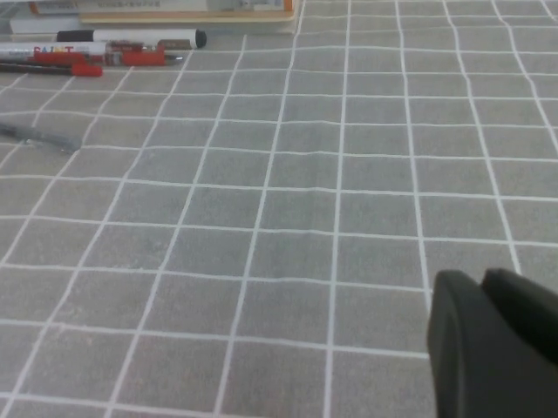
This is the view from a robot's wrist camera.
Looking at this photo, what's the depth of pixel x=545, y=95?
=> 35 centimetres
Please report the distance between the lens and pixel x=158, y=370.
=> 22 centimetres
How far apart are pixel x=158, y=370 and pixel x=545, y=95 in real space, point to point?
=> 30 centimetres
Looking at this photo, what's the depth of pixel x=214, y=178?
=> 31 centimetres
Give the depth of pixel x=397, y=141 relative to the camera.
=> 32 centimetres
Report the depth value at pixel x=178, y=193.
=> 30 centimetres
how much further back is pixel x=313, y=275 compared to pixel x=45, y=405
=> 4 centimetres
